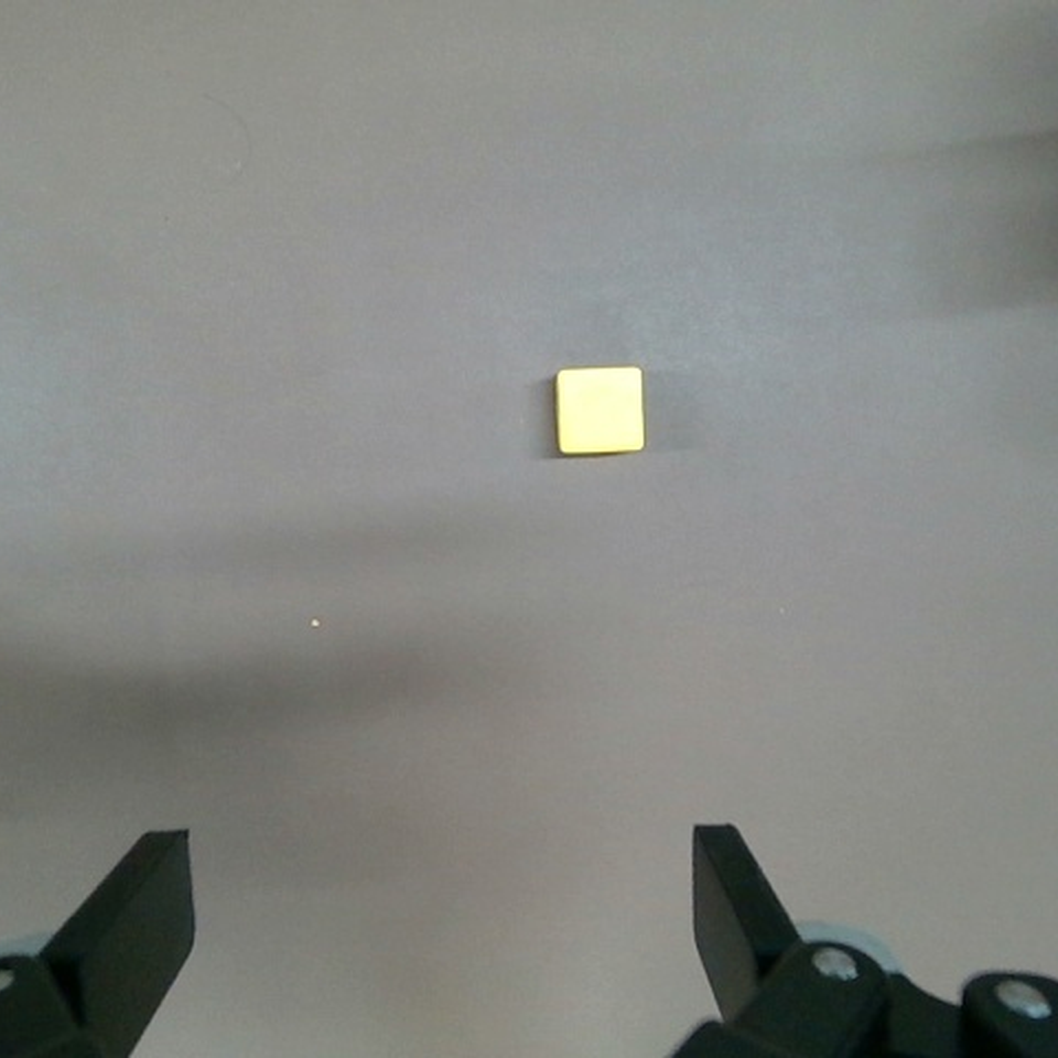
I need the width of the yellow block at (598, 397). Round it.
5 cm
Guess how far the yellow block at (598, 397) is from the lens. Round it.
50 cm
